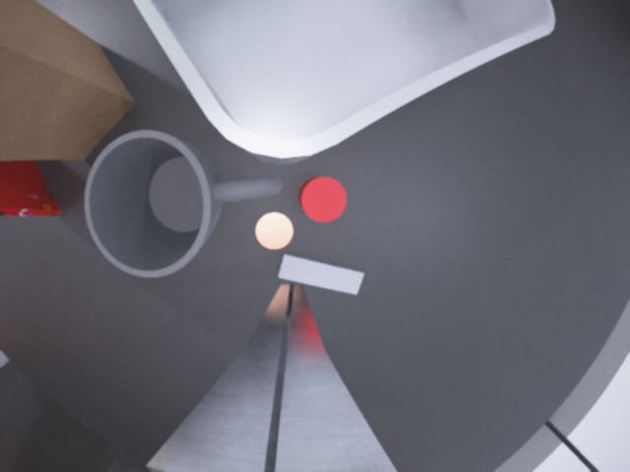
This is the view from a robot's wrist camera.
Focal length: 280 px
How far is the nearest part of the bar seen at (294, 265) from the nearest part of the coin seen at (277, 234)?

5 mm.

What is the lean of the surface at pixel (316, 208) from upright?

90 degrees.

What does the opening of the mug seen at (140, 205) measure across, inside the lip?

64 mm.

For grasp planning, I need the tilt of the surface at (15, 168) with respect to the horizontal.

75 degrees.

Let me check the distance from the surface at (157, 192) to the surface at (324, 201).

114 mm.

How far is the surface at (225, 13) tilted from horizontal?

0 degrees.

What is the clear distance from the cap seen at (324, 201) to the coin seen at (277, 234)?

12 mm.

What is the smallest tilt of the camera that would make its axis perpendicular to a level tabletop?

15 degrees.

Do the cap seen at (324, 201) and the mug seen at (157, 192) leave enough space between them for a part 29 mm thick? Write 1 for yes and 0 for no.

0

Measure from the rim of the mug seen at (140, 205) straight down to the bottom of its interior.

64 mm.

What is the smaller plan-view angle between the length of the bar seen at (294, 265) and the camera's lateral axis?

16 degrees.

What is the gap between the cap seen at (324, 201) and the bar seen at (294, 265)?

31 mm.

